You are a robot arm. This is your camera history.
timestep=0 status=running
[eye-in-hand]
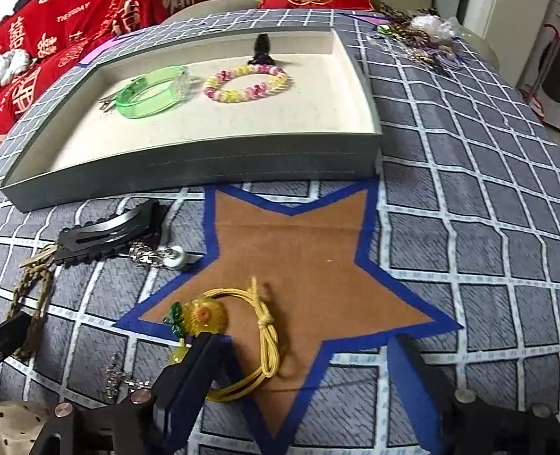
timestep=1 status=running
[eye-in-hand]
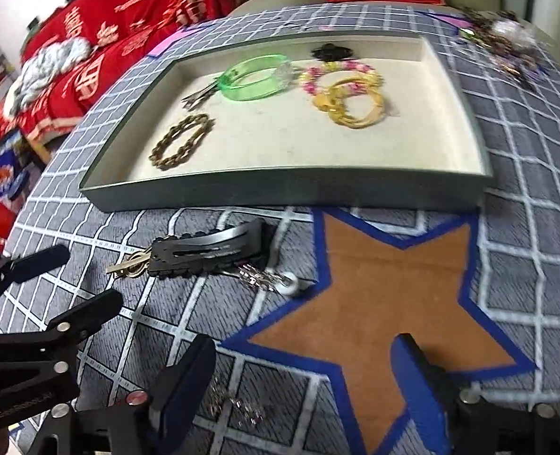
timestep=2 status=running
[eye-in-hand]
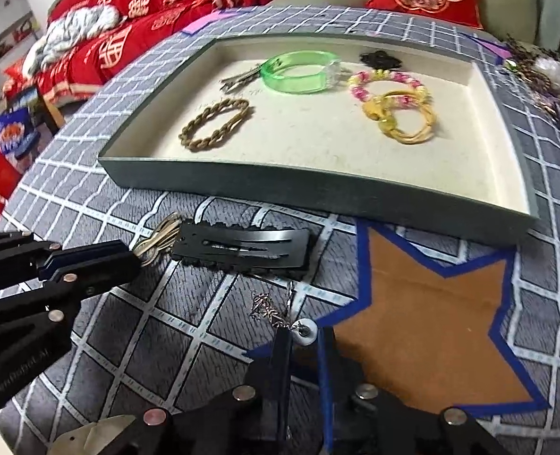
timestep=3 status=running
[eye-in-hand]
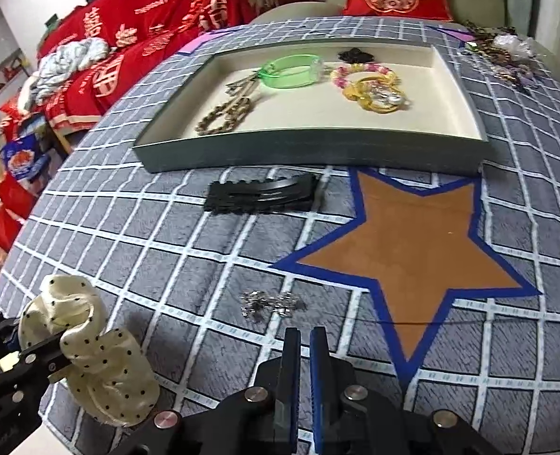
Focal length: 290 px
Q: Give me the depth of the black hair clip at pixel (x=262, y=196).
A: It's roughly 8 inches from the lens.
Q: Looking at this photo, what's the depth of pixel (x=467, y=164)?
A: Approximately 7 inches.
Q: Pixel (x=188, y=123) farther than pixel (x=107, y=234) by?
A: 3 inches.
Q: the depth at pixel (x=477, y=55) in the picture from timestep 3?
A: Its depth is about 12 inches.
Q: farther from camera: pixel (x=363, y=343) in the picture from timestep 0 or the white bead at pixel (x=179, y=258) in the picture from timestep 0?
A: The white bead at pixel (x=179, y=258) in the picture from timestep 0 sits farther back.
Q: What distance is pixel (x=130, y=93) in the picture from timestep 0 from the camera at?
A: About 10 inches.
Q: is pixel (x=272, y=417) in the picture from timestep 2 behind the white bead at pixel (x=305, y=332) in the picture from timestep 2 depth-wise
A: No.
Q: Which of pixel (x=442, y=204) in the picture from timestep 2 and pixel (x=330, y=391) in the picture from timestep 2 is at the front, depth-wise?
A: Pixel (x=330, y=391) in the picture from timestep 2 is nearer.
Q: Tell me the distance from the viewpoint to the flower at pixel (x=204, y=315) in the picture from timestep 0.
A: About 5 inches.
